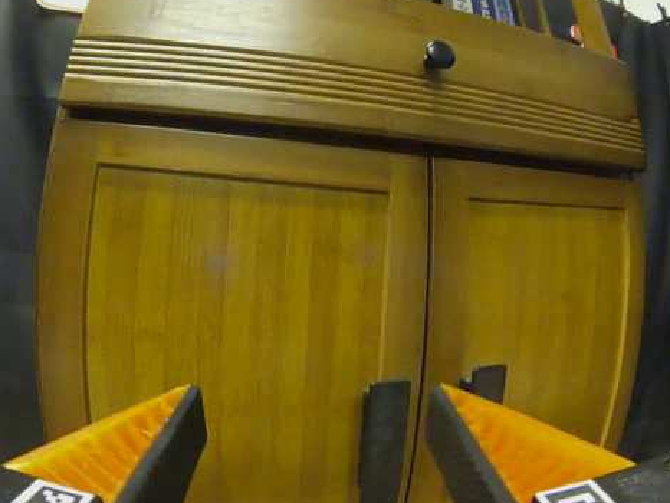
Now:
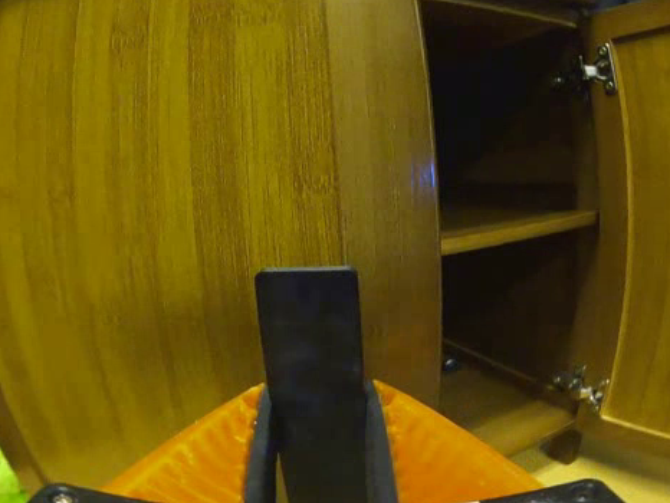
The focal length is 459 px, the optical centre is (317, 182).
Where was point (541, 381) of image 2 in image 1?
hidden
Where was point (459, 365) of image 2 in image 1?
hidden
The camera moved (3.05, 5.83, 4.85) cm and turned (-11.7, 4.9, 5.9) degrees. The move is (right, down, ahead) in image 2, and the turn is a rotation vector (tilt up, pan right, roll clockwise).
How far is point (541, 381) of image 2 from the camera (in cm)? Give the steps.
Match in image 1: hidden, so can't triangulate
Depth by eye ~ 45.9 cm
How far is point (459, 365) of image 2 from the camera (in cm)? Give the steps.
Match in image 1: hidden, so can't triangulate
Depth by eye ~ 60.2 cm
